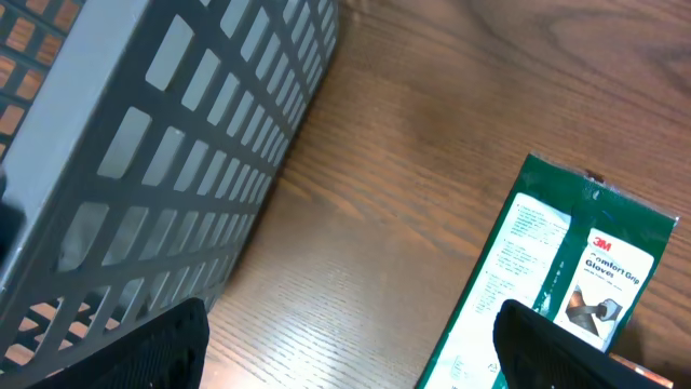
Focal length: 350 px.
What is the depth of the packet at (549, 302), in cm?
29.3
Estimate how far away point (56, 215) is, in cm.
9.6
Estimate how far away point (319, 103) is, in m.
0.363
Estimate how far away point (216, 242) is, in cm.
24.2
